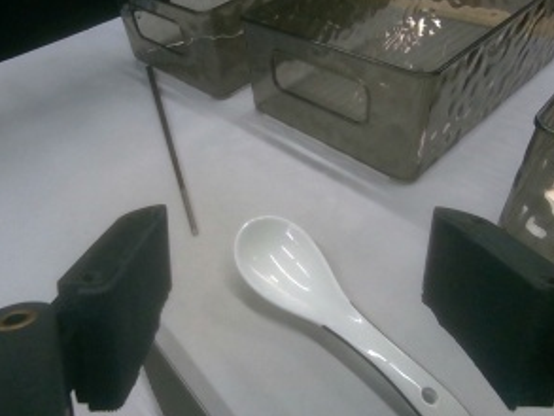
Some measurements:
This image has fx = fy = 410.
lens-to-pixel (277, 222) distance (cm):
22.3
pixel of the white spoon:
(305, 284)
